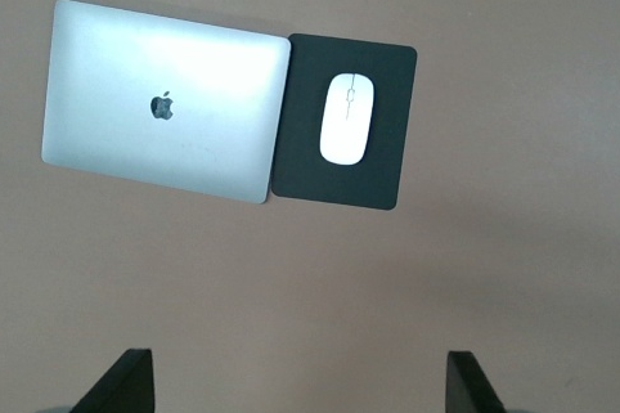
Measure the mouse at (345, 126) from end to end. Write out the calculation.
True span: about 11.4 cm
Opposite edges: (340, 163), (353, 73)
Span in the image = sqrt((353 - 340)^2 + (163 - 73)^2) = 91 px
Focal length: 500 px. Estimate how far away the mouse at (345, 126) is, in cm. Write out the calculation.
Distance from the camera = focal length * true span / span in the image = 500 * 11.4 / 91 = 62.6 cm
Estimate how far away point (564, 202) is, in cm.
64.1
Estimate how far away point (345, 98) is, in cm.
62.5
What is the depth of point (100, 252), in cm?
67.5
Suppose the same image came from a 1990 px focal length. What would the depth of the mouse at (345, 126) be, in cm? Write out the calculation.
Distance from the camera = focal length * true span / span in the image = 1990 * 11.4 / 91 = 249.3 cm
